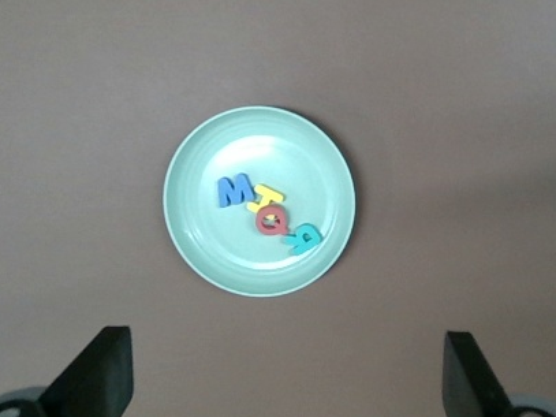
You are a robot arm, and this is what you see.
For alignment with the mint green plate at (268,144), the direction of travel is left.
The approach-axis offset between the TCP and the mint green plate is 0.401 m.
Going by the hand-eye camera, the hand must shift toward the mint green plate up.
